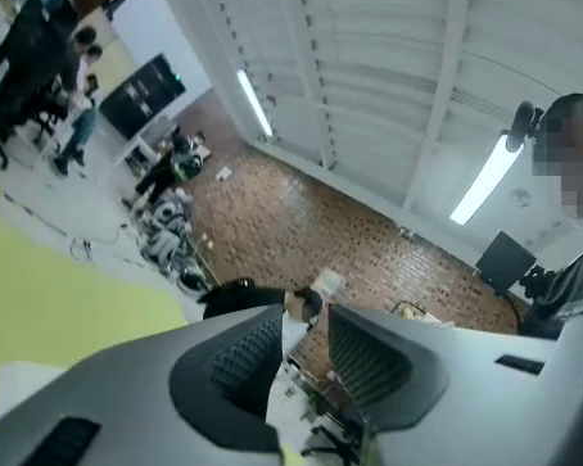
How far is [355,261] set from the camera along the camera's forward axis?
2512mm

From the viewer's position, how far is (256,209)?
3.377 m

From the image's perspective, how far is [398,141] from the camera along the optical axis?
194.1cm

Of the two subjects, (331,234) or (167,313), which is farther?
(331,234)

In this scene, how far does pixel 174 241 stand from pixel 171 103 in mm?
7326

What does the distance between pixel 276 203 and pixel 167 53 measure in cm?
754.1

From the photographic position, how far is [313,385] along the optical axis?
6.314ft

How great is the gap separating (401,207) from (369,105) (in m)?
1.522

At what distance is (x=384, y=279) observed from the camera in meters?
2.300

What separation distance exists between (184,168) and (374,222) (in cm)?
278.3

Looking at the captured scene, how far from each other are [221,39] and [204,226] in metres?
3.263

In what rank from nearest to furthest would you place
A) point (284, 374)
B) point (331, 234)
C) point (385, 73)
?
point (385, 73) < point (284, 374) < point (331, 234)

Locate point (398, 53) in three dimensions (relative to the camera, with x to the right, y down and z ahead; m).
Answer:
(0.908, -1.522, 1.100)

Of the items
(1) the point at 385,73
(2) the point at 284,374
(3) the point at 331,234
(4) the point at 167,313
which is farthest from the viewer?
(3) the point at 331,234

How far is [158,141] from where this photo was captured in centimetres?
548.4

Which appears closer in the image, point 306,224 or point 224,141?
point 306,224

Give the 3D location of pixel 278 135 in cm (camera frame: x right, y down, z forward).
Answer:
(-31.8, -214.9, 394.7)

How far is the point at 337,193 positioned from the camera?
3024 mm

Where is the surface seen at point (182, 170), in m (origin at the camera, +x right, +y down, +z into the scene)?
(-1.504, -0.833, 2.402)

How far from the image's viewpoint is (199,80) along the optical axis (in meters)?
6.038

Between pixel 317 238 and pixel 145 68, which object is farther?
pixel 145 68

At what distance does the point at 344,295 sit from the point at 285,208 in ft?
5.425

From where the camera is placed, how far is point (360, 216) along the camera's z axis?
2746 millimetres
